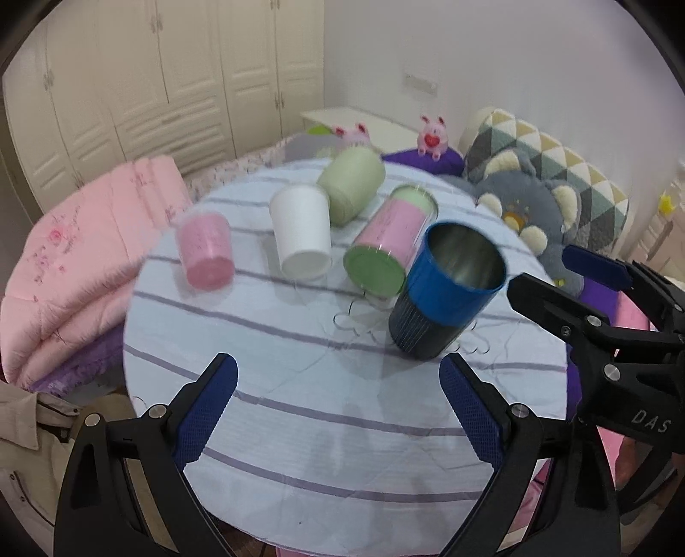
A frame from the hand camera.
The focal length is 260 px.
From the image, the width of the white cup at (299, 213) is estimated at 6 cm.
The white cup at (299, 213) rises 7 cm from the work surface.
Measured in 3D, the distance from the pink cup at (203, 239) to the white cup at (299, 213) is 10 cm.
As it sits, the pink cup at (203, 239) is 6 cm tall.
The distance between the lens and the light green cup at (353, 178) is 31 cm.
